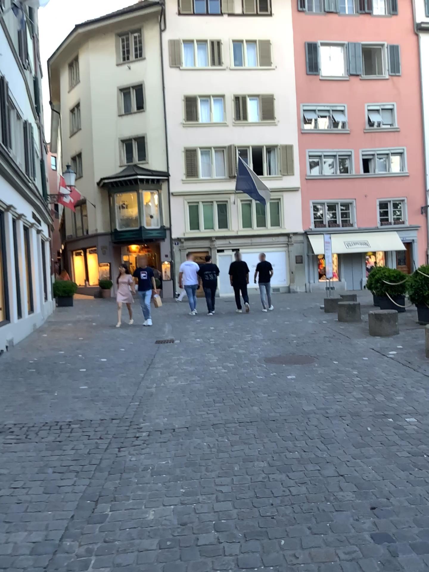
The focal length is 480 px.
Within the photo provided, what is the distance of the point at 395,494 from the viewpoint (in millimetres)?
2592

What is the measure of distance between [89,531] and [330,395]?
2695mm

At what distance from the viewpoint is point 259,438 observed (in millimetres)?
3541

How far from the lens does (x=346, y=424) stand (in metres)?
3.71

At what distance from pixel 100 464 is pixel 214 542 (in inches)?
49.7

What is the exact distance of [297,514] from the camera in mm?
2438

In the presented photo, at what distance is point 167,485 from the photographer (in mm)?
2871

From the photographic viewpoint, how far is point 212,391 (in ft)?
16.1

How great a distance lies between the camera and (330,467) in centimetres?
296

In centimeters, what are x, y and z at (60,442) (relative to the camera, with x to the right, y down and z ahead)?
(-119, 126, 370)

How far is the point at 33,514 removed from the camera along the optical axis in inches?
103

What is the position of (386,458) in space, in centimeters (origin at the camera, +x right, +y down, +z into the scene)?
(111, 115, 306)

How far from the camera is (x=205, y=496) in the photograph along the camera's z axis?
2.69 m

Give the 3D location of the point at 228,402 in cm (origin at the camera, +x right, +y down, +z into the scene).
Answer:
(14, 116, 450)
